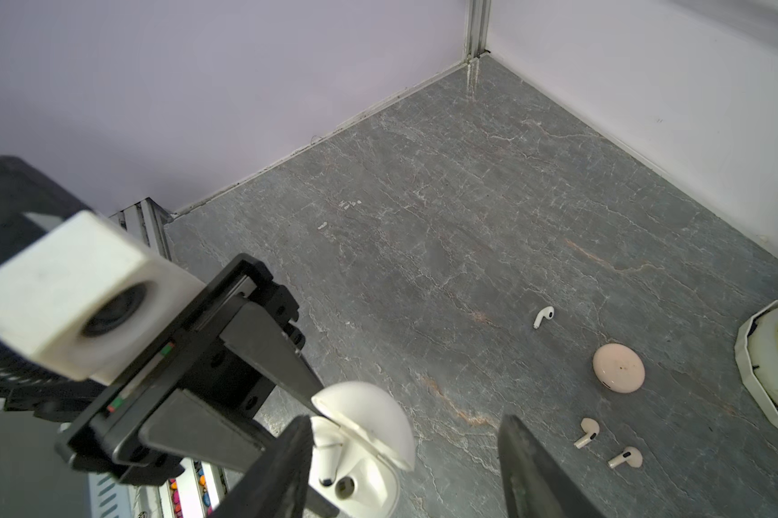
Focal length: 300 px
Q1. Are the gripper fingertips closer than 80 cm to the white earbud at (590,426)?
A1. Yep.

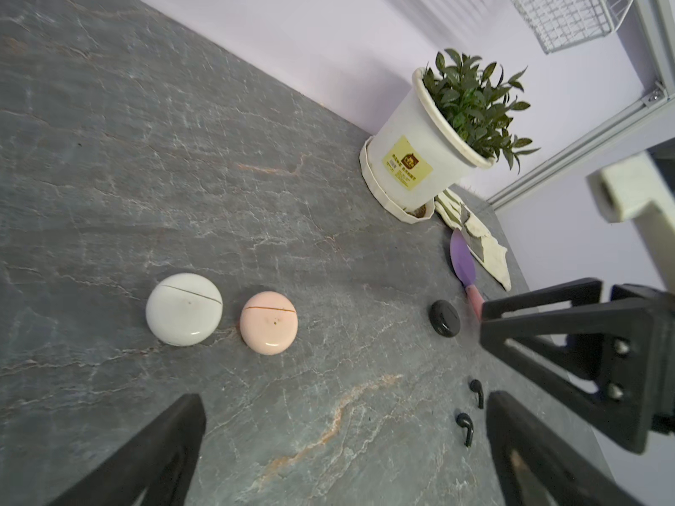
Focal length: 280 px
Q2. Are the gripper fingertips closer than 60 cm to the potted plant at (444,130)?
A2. Yep.

